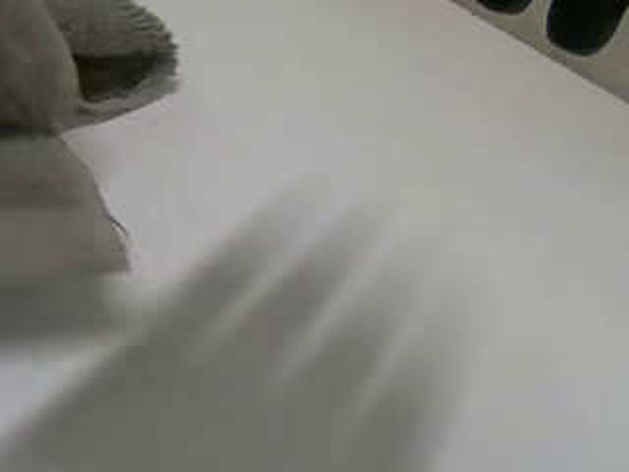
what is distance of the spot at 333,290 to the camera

I'd estimate 30.8 centimeters.

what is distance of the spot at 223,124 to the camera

I'd estimate 35.2 centimeters.

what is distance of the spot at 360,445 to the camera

I'd estimate 26.5 centimeters.

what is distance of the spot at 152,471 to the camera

I'd estimate 22.9 centimeters.

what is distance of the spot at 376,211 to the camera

I'd estimate 35.6 centimeters.

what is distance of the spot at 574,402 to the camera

I'd estimate 32.2 centimeters.

